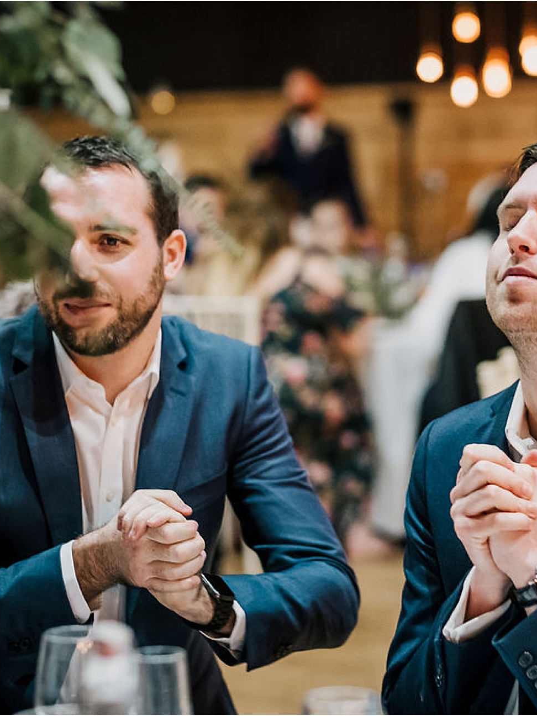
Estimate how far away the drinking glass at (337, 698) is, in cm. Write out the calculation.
Endpoints: (303, 700), (380, 700)
Physical size ≈ 7.5 cm
Apparent size = 380 - 303 = 77 px
Focal length ≈ 1180 px
Distance = focal length × physical size / apparent size = 1180 × 7.5 / 77 = 114.9 cm
